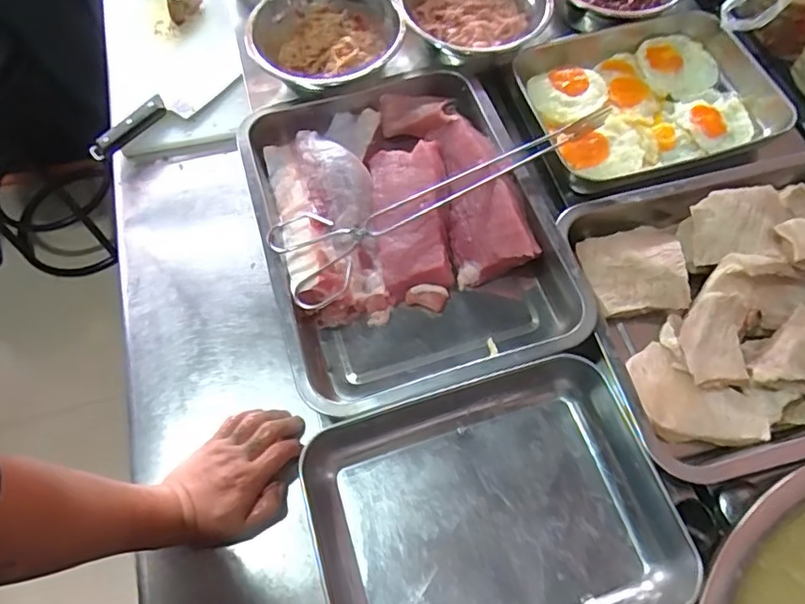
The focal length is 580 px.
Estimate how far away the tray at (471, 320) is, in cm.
56.9
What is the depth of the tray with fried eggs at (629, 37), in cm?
62.8
